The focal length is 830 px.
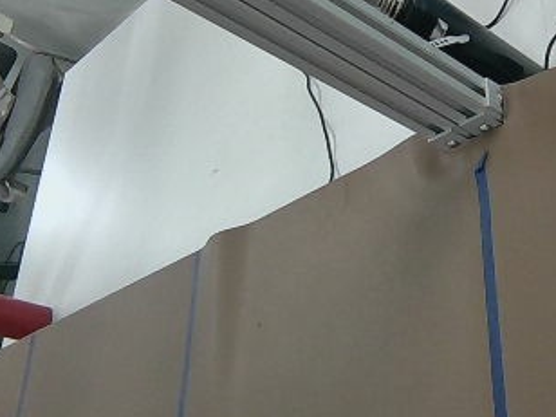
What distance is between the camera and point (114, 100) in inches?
62.49

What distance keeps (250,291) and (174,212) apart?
17.33 inches

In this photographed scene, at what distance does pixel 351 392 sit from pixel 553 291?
0.202 m

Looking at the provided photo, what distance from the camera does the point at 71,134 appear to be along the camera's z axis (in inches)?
67.04

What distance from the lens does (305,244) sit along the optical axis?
2.584 feet

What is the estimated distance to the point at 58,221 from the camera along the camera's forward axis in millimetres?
1595

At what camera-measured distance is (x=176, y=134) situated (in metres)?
1.332

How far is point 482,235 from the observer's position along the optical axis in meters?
0.611

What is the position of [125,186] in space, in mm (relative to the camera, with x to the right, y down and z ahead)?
(-247, -37, 1420)

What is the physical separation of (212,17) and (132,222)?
2.771 feet

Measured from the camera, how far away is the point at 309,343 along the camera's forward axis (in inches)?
29.04

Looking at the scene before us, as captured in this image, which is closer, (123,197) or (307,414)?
(307,414)

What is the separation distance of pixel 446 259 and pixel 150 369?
429 mm

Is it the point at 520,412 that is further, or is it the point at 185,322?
the point at 185,322

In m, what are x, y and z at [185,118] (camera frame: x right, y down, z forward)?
(-0.143, -0.142, 1.329)

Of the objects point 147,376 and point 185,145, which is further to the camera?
point 185,145

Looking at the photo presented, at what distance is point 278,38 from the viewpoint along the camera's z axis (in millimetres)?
551

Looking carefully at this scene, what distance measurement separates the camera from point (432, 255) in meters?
0.649

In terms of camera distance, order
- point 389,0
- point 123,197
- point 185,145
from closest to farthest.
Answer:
point 389,0 < point 185,145 < point 123,197

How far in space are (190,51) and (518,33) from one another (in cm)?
71.4

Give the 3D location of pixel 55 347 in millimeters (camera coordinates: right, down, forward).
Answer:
(-289, 181, 1163)

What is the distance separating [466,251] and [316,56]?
0.187 m

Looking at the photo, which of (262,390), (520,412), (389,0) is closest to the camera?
(520,412)
